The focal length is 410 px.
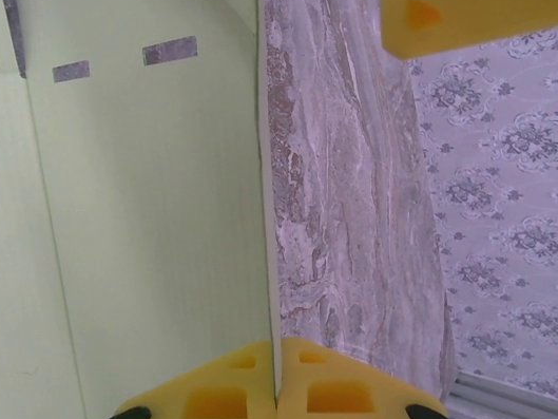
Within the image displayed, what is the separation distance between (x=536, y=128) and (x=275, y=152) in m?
0.286

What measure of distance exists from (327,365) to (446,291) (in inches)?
21.15

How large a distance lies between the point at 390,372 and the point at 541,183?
247 millimetres

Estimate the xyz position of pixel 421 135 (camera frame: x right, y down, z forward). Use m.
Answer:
(0.164, -0.085, 0.475)

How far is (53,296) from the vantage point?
0.156m

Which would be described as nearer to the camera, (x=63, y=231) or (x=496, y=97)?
(x=63, y=231)

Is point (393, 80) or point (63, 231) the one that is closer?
point (63, 231)

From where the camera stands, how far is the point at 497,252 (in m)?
0.489

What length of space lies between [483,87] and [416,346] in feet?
0.941

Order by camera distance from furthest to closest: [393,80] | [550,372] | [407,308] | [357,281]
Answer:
[550,372] → [407,308] → [393,80] → [357,281]

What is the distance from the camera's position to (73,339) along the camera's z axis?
0.162m

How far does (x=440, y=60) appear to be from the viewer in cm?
42.3

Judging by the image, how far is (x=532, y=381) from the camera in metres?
0.548

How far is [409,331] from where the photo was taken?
45.0 cm

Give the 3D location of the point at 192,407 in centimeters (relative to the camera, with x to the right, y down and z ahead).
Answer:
(-1.5, 3.3, 6.9)

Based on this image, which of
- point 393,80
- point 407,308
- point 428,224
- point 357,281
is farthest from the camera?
point 428,224

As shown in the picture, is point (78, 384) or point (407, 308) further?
point (407, 308)

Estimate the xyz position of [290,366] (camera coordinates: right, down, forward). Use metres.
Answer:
(0.002, 0.029, 0.077)

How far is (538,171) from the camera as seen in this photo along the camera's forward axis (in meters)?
0.420

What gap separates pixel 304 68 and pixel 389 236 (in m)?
0.191

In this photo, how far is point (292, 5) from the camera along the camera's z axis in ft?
0.927

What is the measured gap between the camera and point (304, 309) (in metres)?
0.309

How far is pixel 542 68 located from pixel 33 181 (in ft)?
1.372
